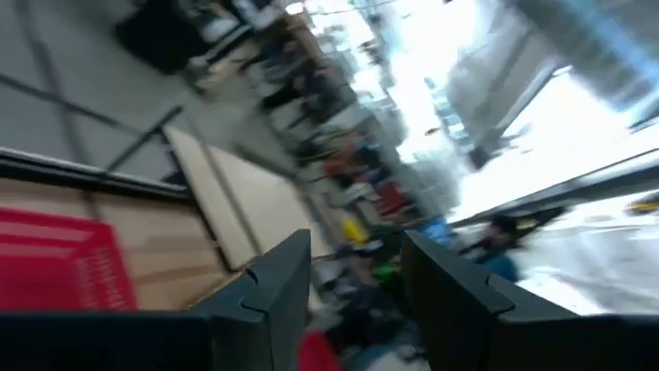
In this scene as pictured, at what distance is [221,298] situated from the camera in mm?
63

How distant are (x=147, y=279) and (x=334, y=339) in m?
0.438

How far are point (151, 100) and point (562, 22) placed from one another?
2.809 meters

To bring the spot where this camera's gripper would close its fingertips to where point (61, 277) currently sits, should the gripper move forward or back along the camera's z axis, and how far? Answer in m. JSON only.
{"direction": "forward", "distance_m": 0.217}

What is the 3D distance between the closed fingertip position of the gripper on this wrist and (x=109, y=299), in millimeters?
330

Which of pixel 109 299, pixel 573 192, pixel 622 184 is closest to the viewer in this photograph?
pixel 109 299

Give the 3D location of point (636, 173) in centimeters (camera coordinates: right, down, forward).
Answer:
(210.5, -10.3, 227.8)

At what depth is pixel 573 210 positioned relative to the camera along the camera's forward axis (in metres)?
2.884

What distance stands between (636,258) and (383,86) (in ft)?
9.033

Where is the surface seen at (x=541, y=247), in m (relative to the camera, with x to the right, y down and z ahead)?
(2.037, 0.577, 3.222)

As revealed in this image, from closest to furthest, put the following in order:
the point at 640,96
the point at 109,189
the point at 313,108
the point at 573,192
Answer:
1. the point at 109,189
2. the point at 640,96
3. the point at 573,192
4. the point at 313,108

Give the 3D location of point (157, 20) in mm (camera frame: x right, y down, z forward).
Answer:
(-1237, -1190, 2333)

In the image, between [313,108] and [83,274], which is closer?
[83,274]

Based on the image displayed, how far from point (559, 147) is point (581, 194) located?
1.363 feet

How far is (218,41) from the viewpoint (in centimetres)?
282.4

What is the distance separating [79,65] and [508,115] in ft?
11.172

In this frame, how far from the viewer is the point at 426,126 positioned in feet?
12.602

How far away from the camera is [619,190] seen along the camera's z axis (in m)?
2.434

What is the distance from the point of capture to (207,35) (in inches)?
103.41

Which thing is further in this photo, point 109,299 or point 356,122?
point 356,122

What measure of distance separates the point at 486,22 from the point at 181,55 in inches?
104.88

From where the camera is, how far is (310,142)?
150.82 inches

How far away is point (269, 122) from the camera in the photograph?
396.5 centimetres

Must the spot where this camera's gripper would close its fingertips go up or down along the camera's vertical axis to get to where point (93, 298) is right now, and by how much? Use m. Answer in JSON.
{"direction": "down", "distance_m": 0.091}

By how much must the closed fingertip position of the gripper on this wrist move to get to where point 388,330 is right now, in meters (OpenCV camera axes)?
(0.089, 0.230, 0.474)

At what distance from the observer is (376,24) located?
3736 mm

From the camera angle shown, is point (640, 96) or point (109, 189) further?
point (640, 96)
